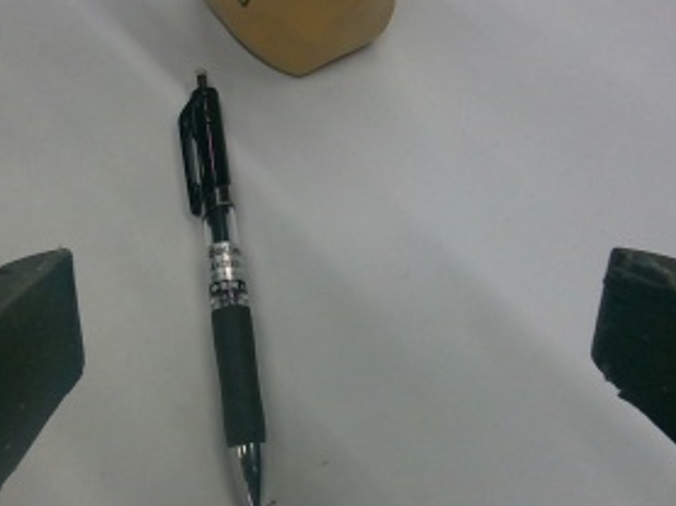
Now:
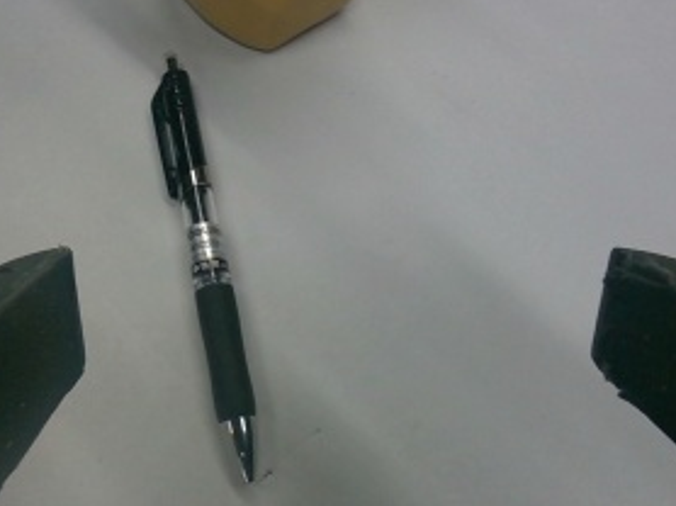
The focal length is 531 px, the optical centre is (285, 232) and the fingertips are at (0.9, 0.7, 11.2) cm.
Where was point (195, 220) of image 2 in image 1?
[216, 239]
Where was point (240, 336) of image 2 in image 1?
[254, 360]
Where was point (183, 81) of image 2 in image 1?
[212, 99]
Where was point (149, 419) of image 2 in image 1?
[155, 437]
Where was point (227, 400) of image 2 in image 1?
[238, 425]
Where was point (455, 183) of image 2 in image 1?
[473, 219]
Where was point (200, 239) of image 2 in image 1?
[221, 259]
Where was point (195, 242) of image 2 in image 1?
[216, 261]
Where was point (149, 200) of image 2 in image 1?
[169, 215]
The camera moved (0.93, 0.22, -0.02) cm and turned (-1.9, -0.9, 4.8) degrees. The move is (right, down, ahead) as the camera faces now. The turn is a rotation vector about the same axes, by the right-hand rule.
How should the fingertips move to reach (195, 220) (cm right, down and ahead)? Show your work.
In image 1: (216, 239)
Lens distortion: small
Without the rotation = (216, 239) rotated by (1.9, 0.9, -4.8) degrees = (225, 227)
Shift in x = 225 - 195 = 30 px
Pixels from centre = 225 - 285 = -60 px
Depth = (focal length · move right - pixels from centre · move ahead) / shift = (531 · 0.93 - (-60) · (-0.02)) / 30 = (493.83 - 1.2) / 30 = 492.63 / 30 = 16.4 cm
Right of the camera = (x - centre x) · depth / focal length = (195 - 285) · 16.4 / 531 = -2.8 cm
Down from the camera = (y - centre y) · depth / focal length = (220 - 232) · 16.4 / 531 = -0.4 cm
From the fingertips = (right, down, depth) - fingertips = (-2.8, -0.4, 16.4) - (0.9, 0.7, 11.2) = (-3.7, -1.1, 5.2) cm
If I closed now, would that point be between the fingertips? no
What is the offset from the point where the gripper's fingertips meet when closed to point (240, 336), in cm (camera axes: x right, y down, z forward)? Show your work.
In image 1: (254, 360)
Lens distortion: small
Without the rotation = (254, 360) rotated by (1.9, 0.9, -4.8) degrees = (273, 343)
Shift in x = 273 - 240 = 33 px
Pixels from centre = 273 - 285 = -12 px
Depth = (focal length · move right - pixels from centre · move ahead) / shift = (531 · 0.93 - (-12) · (-0.02)) / 33 = (493.83 - 0.24) / 33 = 493.59 / 33 = 15.0 cm
Right of the camera = (x - centre x) · depth / focal length = (240 - 285) · 15.0 / 531 = -1.3 cm
Down from the camera = (y - centre y) · depth / focal length = (336 - 232) · 15.0 / 531 = 2.9 cm
From the fingertips = (right, down, depth) - fingertips = (-1.3, 2.9, 15.0) - (0.9, 0.7, 11.2) = (-2.2, 2.2, 3.8) cm
If I closed now, would that point be between the fingertips? no
